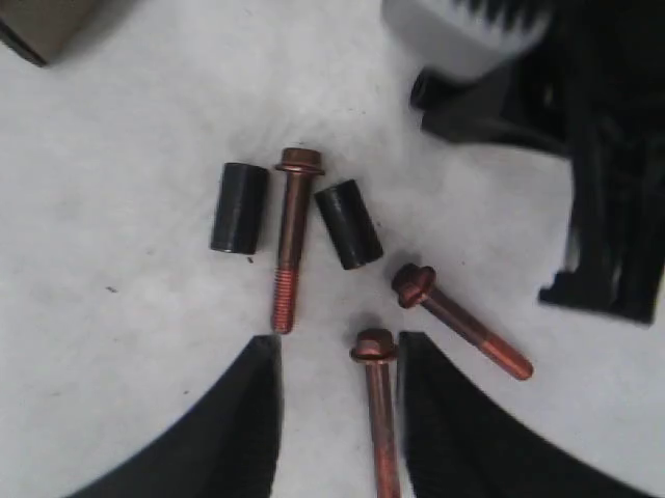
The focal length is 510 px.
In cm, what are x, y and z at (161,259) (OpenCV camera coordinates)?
(-6.9, 1.3, 20.7)

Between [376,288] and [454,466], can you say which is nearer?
[454,466]

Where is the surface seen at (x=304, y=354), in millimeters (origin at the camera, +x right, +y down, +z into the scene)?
(-12, 54, 217)

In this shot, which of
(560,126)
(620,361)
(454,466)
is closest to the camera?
(454,466)

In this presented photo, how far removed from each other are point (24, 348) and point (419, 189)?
0.564 feet

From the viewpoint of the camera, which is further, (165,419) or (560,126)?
(165,419)

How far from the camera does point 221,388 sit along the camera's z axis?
0.295 ft

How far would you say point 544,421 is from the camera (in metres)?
0.238

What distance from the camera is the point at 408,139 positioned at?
0.769 ft

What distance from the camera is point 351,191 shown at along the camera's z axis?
0.205 meters

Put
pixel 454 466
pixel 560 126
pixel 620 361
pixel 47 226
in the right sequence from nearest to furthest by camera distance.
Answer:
1. pixel 454 466
2. pixel 560 126
3. pixel 47 226
4. pixel 620 361

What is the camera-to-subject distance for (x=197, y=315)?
8.21 inches

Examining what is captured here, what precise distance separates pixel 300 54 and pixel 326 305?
110 mm

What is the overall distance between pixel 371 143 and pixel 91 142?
4.53 inches

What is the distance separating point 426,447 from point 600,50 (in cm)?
10.0

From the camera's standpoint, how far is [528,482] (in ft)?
0.204

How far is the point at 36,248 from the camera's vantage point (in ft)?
0.646

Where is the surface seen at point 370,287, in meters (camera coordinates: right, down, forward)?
(0.016, 0.027, 0.225)

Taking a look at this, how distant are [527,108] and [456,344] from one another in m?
0.118

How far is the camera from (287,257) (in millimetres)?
205

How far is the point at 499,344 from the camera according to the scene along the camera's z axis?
22.1 centimetres

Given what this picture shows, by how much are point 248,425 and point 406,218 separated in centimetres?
16.1
